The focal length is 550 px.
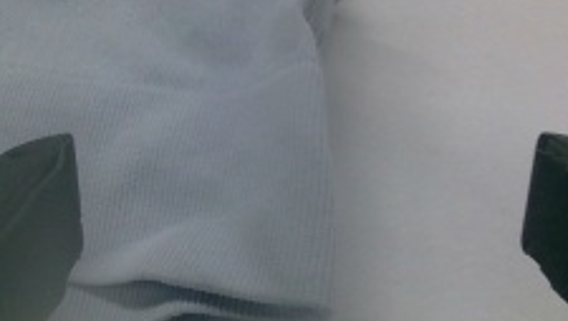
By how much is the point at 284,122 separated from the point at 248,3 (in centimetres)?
4.9

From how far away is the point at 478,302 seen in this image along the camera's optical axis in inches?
5.78

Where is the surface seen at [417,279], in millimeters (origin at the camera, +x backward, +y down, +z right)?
(-151, 31, 35)

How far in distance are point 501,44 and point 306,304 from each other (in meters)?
0.13

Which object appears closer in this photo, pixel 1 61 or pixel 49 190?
pixel 49 190

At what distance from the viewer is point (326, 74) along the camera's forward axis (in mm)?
198

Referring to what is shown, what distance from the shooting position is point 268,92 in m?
0.15

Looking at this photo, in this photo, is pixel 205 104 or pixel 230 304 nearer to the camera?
pixel 230 304

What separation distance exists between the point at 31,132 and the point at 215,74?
55 millimetres

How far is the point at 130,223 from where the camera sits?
0.13m

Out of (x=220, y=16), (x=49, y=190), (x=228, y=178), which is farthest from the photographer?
(x=220, y=16)

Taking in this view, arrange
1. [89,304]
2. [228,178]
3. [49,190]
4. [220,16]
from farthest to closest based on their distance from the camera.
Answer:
[220,16]
[228,178]
[89,304]
[49,190]

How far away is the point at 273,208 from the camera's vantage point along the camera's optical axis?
0.13 meters

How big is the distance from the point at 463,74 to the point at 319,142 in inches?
3.28

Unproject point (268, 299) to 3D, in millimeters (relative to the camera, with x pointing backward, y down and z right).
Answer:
(-127, 31, -4)

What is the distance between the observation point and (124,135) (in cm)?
15.1

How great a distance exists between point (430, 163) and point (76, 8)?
0.12m

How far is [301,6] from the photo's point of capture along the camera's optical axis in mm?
168

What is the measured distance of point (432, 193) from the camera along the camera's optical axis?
16.7 cm

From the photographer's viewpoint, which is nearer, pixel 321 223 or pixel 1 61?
pixel 321 223

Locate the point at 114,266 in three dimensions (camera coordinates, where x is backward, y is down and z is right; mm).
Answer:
(-121, 23, -38)

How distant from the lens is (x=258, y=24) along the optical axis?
167 millimetres

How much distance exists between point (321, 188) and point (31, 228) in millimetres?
75
